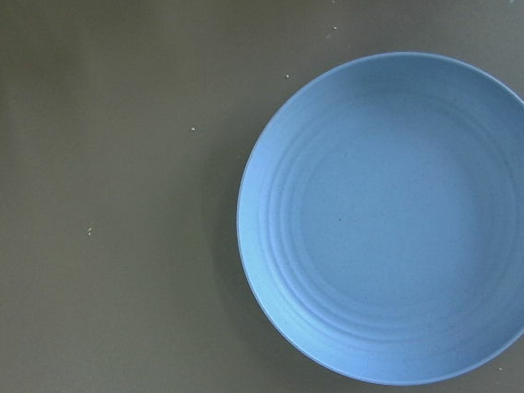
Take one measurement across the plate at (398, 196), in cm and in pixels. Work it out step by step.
Real size ≈ 22.6 cm
Edge pixels: (397, 53), (397, 384)
Apparent size = 384 − 53 = 331 px
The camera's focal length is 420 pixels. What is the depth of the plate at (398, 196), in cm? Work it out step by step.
Depth = focal length × real size / apparent size = 420 × 22.6 / 331 = 28.7 cm
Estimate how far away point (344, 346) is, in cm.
30.3
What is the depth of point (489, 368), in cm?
31.7
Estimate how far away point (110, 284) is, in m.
0.31
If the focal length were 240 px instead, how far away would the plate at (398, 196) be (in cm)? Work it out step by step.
Depth = focal length × real size / apparent size = 240 × 22.6 / 331 = 16.4 cm
